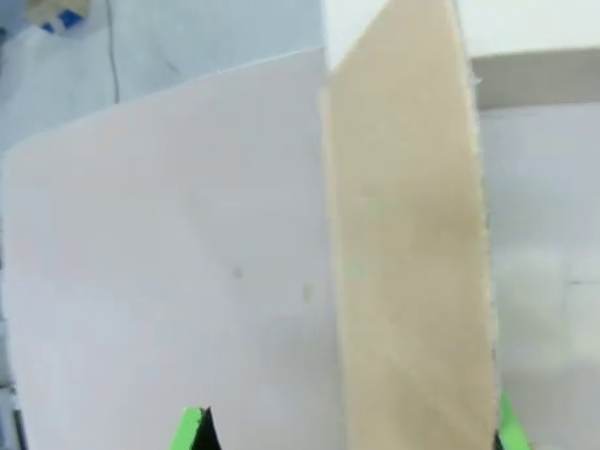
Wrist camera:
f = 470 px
pixel <25, 37> z-depth: 69.1 inches
pixel <202, 397> depth (from camera): 14.6 inches
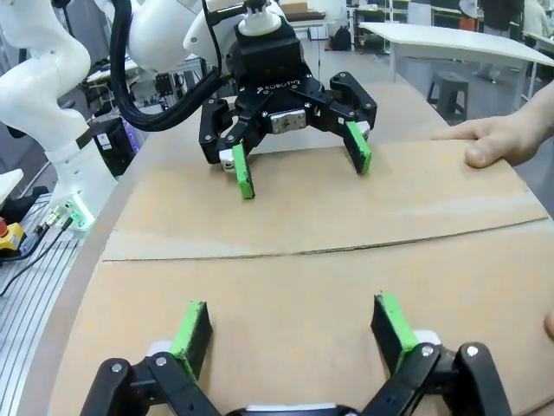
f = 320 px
pixel <238, 300> z-depth: 6.2 inches
pixel <82, 158> depth (from camera): 18.1 inches
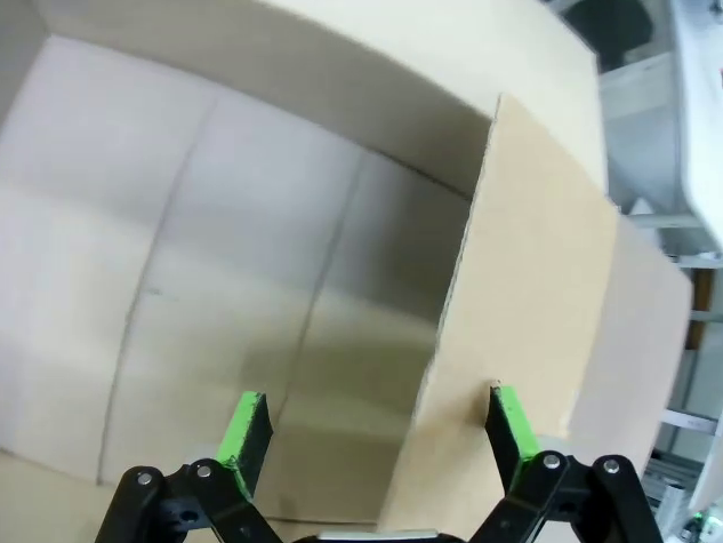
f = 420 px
pixel <409, 208> z-depth: 9.5 inches
pixel <416, 122> depth (from camera): 7.6 inches
